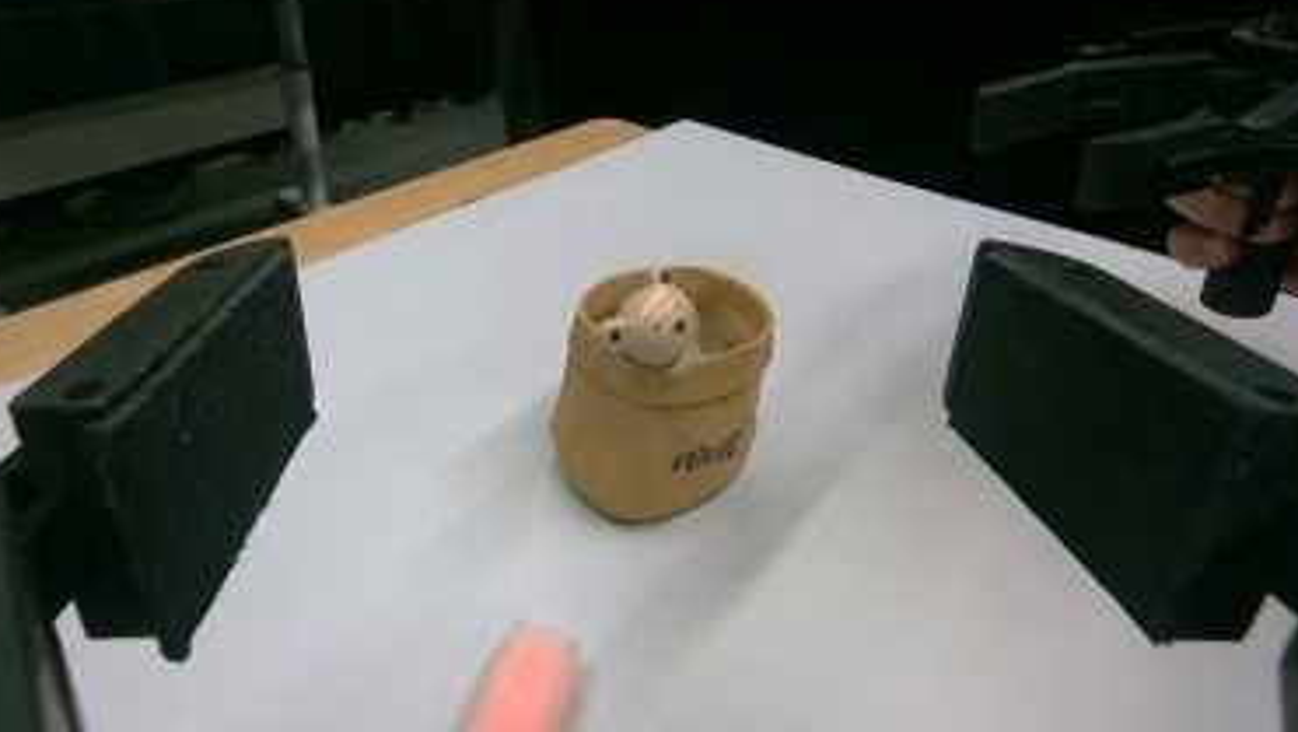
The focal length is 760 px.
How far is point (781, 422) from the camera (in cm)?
36.2
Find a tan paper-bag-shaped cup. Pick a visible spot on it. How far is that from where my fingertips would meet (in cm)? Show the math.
Where the fingertips would meet: at (606, 279), depth ≈ 10.8 cm
Tan paper-bag-shaped cup: at (652, 432), depth ≈ 27.9 cm
Forward = object depth - fingertip depth = 27.9 - 10.8 = 17.1 cm
Right of the fingertips ≈ 2.4 cm
Down from the fingertips ≈ 4.8 cm
Distance = √(forward² + right² + down²) = √(17.1² + 2.4² + 4.8²) = 17.9 cm
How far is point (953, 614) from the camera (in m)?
0.273
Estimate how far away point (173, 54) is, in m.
1.958
